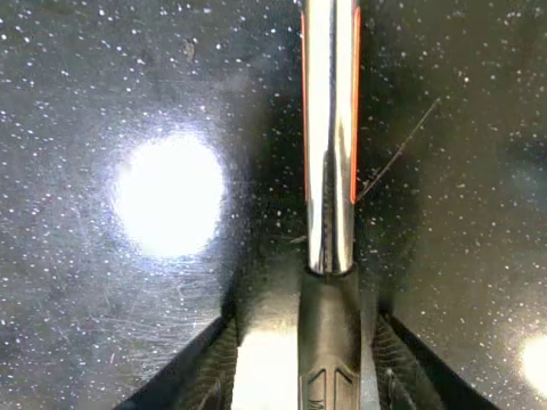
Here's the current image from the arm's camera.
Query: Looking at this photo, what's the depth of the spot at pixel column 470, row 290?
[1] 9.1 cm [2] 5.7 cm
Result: 1
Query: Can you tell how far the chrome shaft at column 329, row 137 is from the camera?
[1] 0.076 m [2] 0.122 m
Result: 1
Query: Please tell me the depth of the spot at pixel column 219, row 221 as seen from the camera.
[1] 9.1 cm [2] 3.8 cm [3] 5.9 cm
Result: 1
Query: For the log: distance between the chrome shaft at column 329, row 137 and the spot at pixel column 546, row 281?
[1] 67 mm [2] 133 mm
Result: 1
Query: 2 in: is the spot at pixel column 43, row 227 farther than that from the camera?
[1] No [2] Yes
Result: 2
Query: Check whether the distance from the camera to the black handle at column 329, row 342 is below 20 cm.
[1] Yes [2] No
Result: 1
